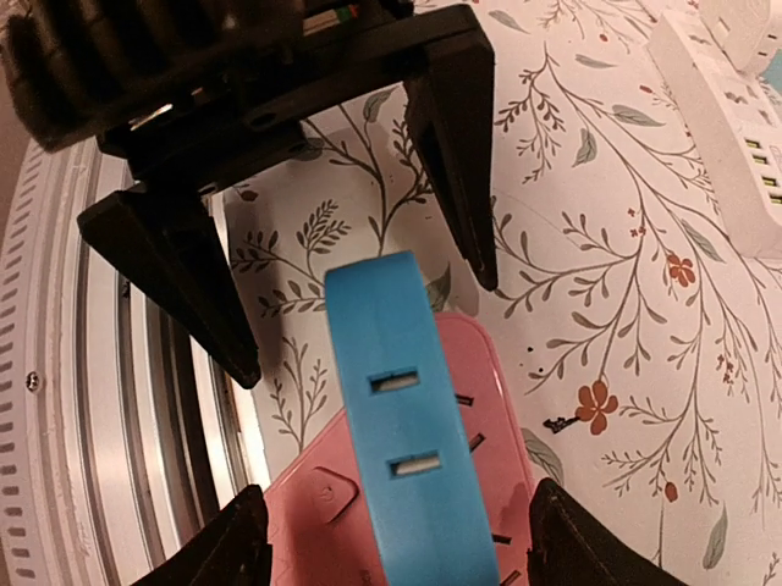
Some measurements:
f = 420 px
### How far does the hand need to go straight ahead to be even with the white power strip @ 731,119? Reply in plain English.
The approach depth from the fingertips to the white power strip @ 731,119 is about 10.2cm.

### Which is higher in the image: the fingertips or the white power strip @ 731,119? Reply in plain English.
In the image, the white power strip @ 731,119 appears higher than the fingertips.

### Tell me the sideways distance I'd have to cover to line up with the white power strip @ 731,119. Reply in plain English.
The arm's lateral step to align the jaws with the white power strip @ 731,119 is 16.3cm to the right.

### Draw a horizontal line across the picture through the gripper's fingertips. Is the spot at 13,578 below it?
Yes.

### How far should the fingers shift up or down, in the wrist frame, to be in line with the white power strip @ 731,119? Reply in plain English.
In the wrist view, the vertical jog that puts the tool tip in line with the white power strip @ 731,119 is 10.3cm up.

